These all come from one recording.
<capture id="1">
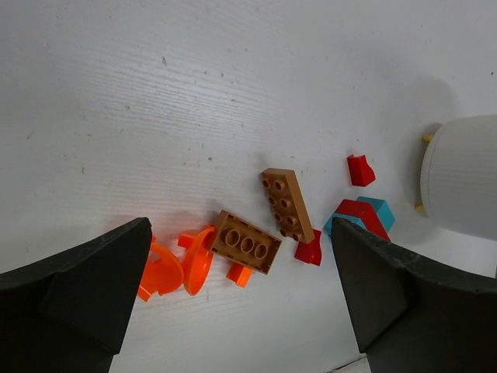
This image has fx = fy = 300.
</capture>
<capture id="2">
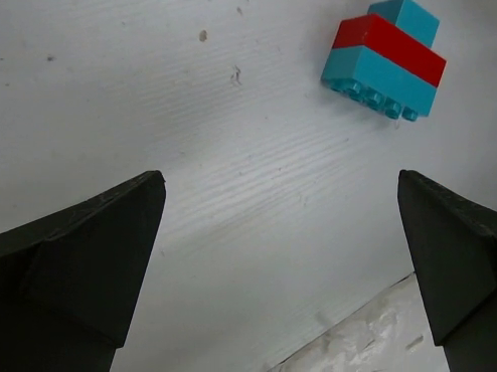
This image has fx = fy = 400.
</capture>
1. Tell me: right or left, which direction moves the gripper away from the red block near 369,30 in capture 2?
left
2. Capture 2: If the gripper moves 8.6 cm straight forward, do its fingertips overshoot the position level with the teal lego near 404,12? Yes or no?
no
